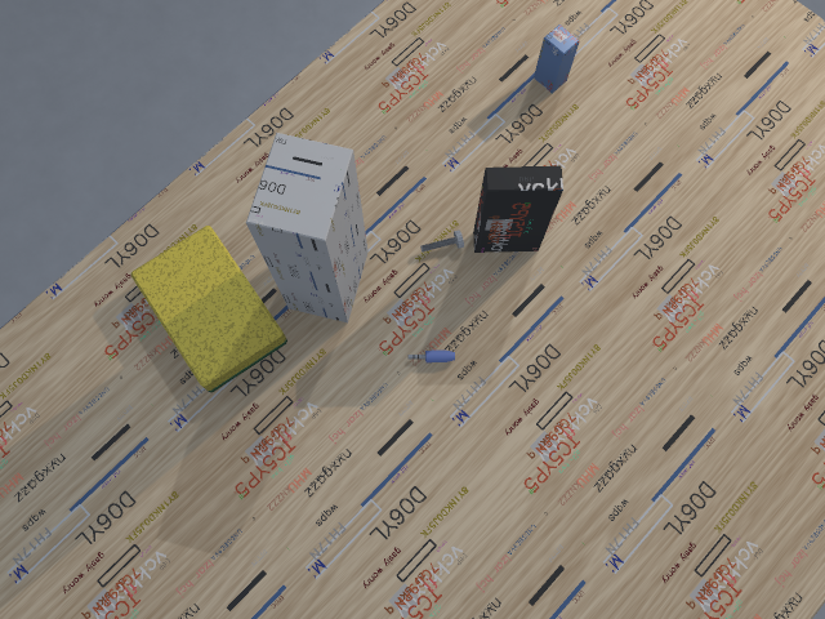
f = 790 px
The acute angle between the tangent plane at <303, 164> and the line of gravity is 90 degrees.
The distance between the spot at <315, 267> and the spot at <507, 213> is 6 inches.
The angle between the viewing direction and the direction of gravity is 17 degrees.
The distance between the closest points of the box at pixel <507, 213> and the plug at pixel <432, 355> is 3 inches.
